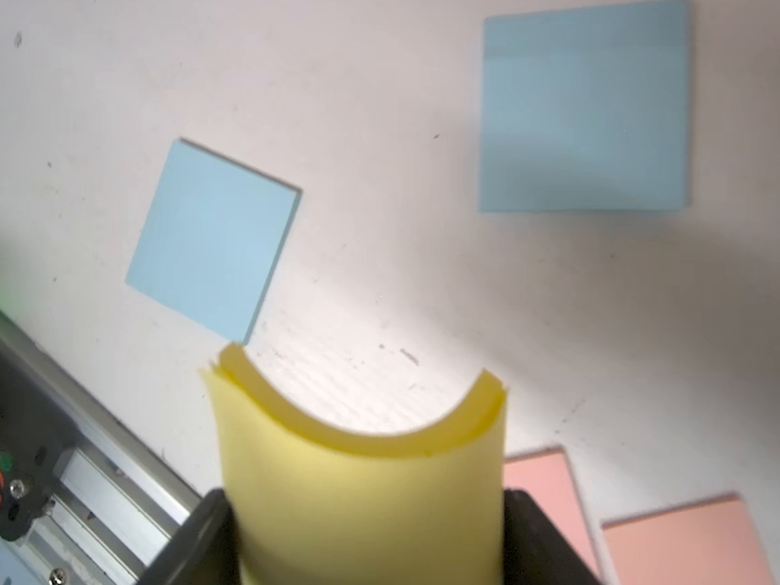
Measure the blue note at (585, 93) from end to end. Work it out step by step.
Real span ≈ 7.9 cm
Edges: (585, 9), (585, 209)
Apparent span = 209 - 9 = 200 px
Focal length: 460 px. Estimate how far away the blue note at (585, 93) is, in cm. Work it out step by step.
Distance from the camera = focal length × real span / apparent span = 460 × 7.9 / 200 = 18.2 cm
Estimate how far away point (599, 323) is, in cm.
18.8
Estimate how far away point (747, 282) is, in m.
0.176
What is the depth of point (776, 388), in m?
0.173
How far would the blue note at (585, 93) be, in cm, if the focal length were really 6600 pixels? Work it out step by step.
Distance from the camera = focal length × real span / apparent span = 6600 × 7.9 / 200 = 260.7 cm
